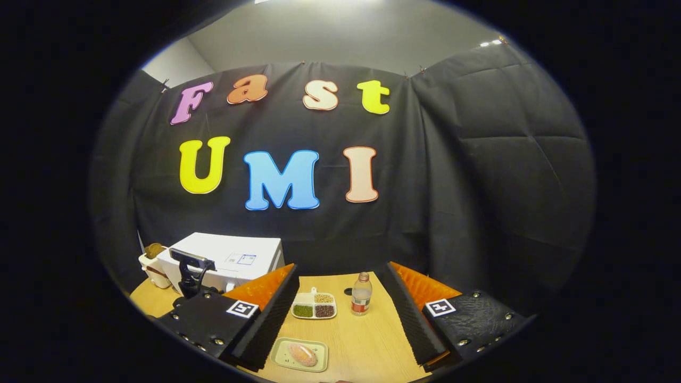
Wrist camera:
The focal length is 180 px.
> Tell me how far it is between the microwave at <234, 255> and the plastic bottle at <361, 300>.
about 40.7 cm
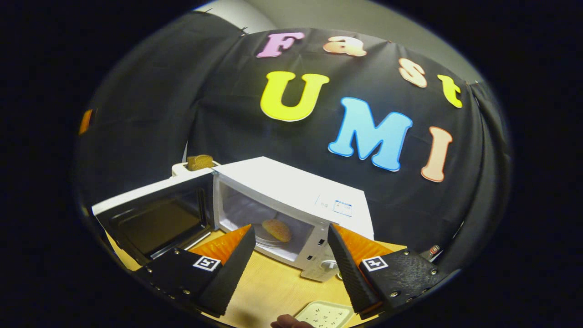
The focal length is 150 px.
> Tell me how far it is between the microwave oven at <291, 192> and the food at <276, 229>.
about 15.8 cm
